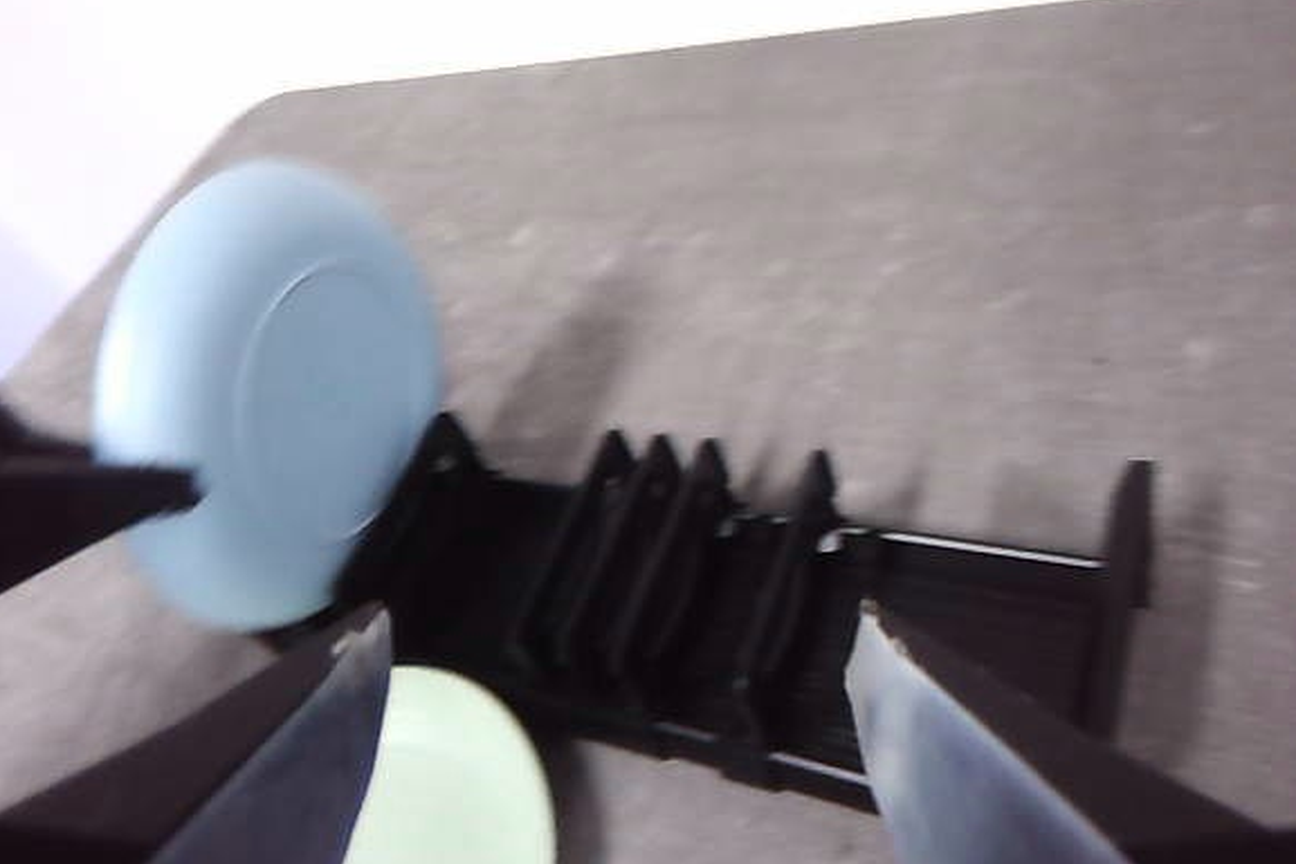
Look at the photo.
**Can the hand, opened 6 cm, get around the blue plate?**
no

